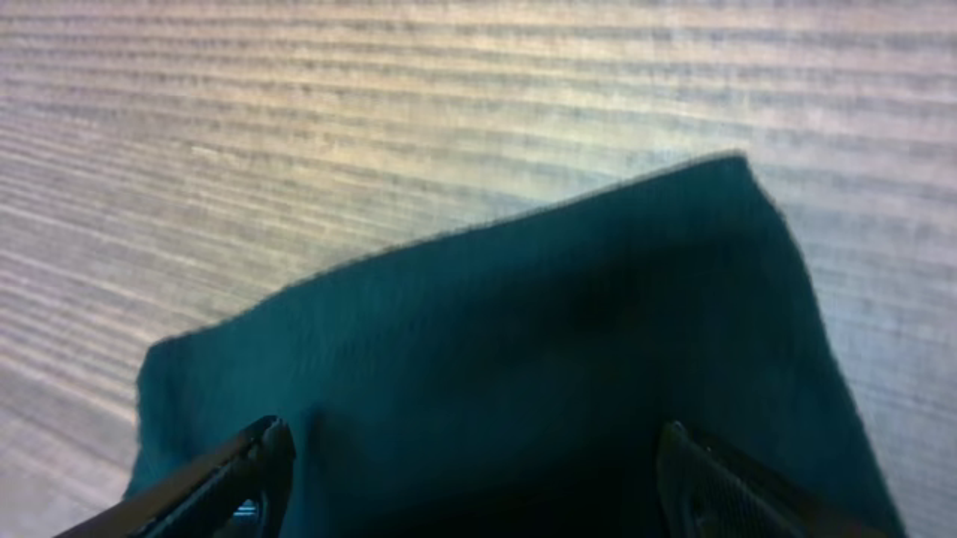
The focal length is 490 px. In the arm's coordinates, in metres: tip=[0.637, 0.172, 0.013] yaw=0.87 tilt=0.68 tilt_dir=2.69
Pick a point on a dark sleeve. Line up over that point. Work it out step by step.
Dark sleeve: at (525, 329)
Spot straight below the gripper: (484, 437)
Offset right in the image ~ 0.010 m
Offset up in the image ~ 0.024 m
Image right, in the arm's axes = (cos(yaw), sin(yaw)) = (cos(0.87), sin(0.87)) = (0.645, 0.764)
Image up, in the arm's axes = (-sin(yaw), cos(yaw)) = (-0.764, 0.645)
Move = offset right * image right + offset up * image up = 0.010 * (0.645, 0.764) + 0.024 * (-0.764, 0.645) = (-0.012, 0.023) m
Target = tip + move = (0.637, 0.172) + (-0.012, 0.023) = (0.625, 0.195) m
Length of the move = sqrt((-0.012)**2 + 0.023**2) = 0.026 m
Lined up to begin with (within 0.02 m)? 0.026 >= 0.02, so no
